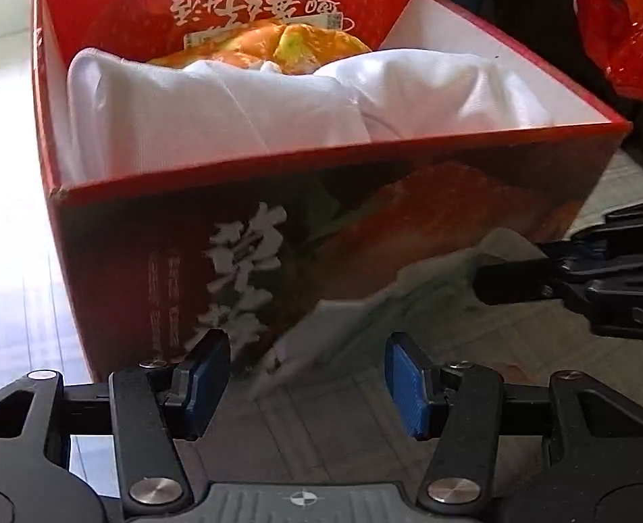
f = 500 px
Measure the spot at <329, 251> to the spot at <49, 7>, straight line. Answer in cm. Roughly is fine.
Around 24 cm, point to point.

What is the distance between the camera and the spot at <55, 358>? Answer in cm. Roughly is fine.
About 22 cm.

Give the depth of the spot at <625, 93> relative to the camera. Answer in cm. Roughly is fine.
Roughly 42 cm from the viewpoint.

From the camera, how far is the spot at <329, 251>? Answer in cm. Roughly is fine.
Its depth is about 19 cm.

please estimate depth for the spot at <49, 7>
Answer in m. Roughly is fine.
0.26 m from the camera.

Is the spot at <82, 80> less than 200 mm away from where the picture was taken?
Yes

